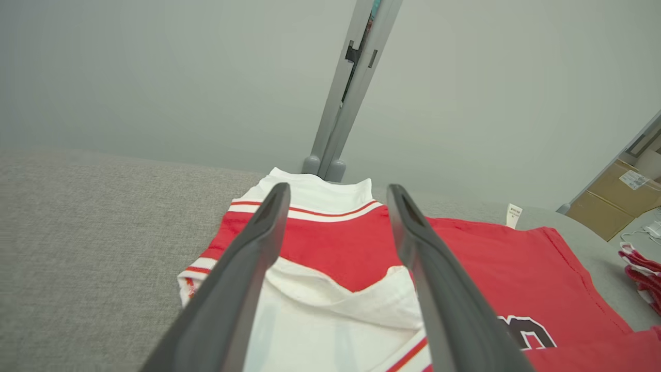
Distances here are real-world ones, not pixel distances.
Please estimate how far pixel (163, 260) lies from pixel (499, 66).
27.3 inches
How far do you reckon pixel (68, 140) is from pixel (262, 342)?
24.3 inches
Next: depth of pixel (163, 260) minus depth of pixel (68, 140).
-12.3 inches
